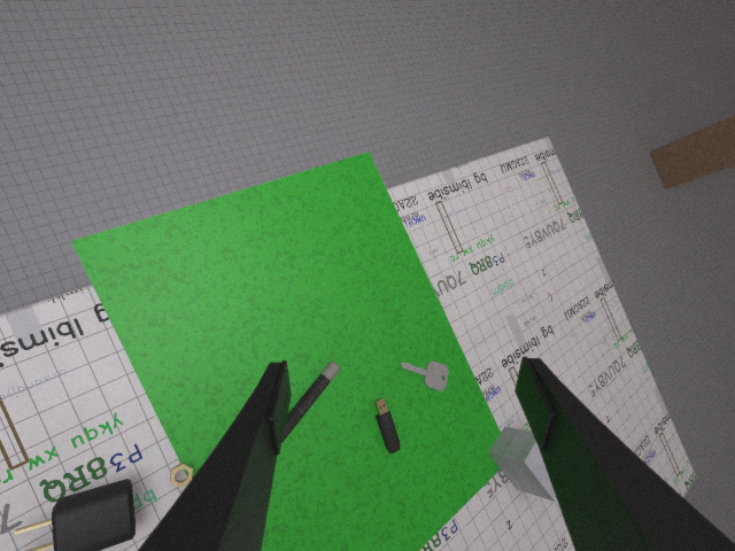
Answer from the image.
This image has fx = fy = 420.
So how far away from us is the block at (523, 462) in this picture? Measure in inches.
14.4

the plug at (91, 519) further from lens than the key at (431, 374)
no

I'm trying to tell which is farther from the camera, pixel (432, 216) or the nut at (183, 481).
pixel (432, 216)

What's the range from the camera to pixel (215, 253)? Measure in inches.
12.6

